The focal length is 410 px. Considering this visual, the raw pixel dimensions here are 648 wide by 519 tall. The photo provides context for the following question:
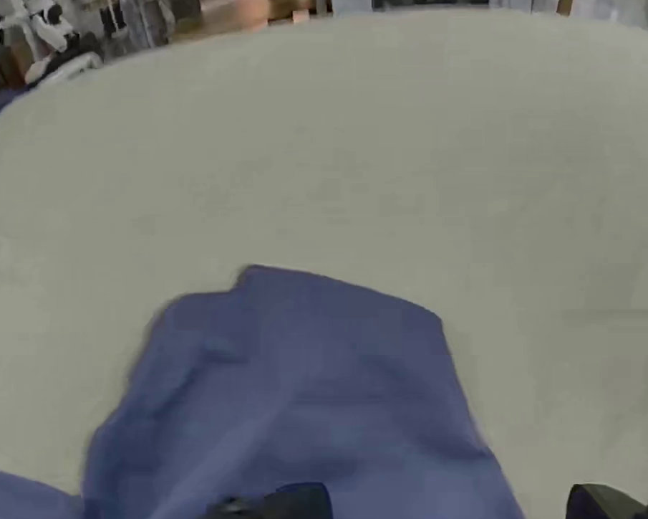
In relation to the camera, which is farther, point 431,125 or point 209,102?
point 209,102

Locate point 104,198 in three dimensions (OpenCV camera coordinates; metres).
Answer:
(-0.211, -0.060, 0.359)

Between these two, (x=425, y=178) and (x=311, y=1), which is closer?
(x=425, y=178)

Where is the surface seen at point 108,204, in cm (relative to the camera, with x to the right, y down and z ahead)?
(-20.1, -5.3, 35.0)

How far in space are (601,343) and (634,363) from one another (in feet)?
0.07

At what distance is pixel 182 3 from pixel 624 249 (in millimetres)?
2170

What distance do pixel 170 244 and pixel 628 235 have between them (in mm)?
310

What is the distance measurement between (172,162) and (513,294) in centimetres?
31.8

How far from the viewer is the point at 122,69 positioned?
0.72 meters

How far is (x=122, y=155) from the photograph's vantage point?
41.3 cm

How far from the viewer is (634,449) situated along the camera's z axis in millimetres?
127

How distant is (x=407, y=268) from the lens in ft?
0.73

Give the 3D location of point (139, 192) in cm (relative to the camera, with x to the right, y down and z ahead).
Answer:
(-16.7, -6.1, 34.8)

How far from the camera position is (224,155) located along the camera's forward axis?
1.165 ft

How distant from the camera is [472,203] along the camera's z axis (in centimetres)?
25.0

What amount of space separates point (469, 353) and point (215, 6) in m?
2.18

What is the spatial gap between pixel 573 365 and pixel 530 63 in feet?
1.31

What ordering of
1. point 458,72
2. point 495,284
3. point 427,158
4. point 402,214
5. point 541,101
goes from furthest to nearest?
1. point 458,72
2. point 541,101
3. point 427,158
4. point 402,214
5. point 495,284

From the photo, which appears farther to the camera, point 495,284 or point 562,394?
point 495,284

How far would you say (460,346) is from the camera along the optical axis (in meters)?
0.18

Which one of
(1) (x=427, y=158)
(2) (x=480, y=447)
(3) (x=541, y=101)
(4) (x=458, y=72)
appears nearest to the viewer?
(2) (x=480, y=447)

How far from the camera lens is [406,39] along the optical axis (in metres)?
0.51

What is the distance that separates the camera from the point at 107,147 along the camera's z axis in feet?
1.45
